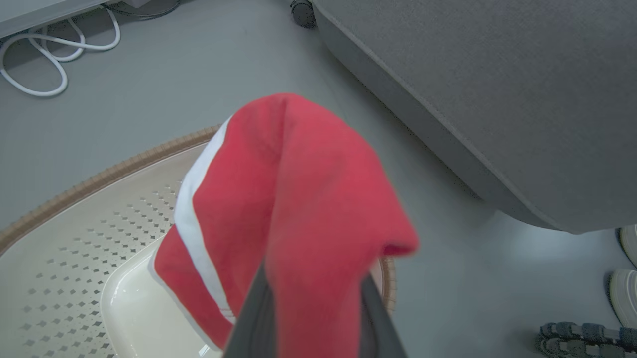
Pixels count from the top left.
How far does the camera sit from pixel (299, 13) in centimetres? 53.2 centimeters
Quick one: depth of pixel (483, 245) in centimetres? 41.0 centimeters
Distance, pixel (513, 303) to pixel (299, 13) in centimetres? 69.1 centimeters
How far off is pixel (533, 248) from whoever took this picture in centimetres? 42.3 centimeters
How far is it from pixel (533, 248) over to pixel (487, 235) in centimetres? 9.6 centimeters
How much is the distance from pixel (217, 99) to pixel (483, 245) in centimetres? 52.9 centimeters
